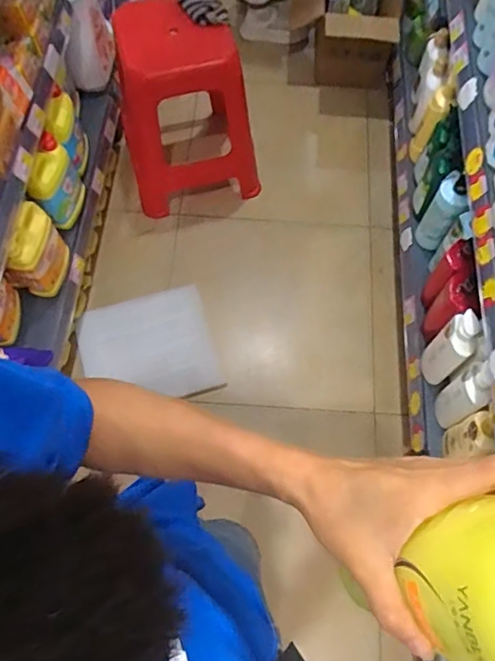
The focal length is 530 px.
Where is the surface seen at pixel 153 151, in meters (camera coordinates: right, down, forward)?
(-0.277, -0.535, 1.619)

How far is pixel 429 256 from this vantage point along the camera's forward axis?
1391 mm

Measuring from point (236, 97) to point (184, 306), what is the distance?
0.567 metres

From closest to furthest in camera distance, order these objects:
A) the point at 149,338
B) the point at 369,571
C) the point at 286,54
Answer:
the point at 369,571 → the point at 149,338 → the point at 286,54

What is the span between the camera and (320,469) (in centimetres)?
32.2

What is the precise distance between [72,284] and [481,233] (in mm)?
1007

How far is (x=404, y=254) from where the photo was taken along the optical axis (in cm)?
145.4

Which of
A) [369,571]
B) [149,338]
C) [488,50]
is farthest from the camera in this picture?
[149,338]

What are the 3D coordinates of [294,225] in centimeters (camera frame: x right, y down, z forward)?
(15.2, -32.8, 167.2)

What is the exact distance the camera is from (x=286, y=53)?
187.4cm

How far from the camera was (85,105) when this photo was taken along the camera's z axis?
1679 mm

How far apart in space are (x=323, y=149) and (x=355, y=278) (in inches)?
19.34

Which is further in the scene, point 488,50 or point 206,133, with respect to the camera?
point 206,133

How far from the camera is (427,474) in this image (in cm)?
28.6

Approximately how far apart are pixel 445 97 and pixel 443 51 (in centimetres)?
15.1

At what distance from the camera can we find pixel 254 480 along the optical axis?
1.106 ft

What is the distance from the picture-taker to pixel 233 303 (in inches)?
64.71

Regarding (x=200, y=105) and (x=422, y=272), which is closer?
(x=422, y=272)

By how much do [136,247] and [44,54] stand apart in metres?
0.586

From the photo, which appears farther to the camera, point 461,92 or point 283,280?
point 283,280

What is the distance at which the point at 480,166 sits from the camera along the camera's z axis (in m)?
1.087

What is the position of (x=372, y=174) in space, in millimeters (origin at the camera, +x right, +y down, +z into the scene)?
(402, -499, 1698)

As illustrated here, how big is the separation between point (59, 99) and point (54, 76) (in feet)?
0.174
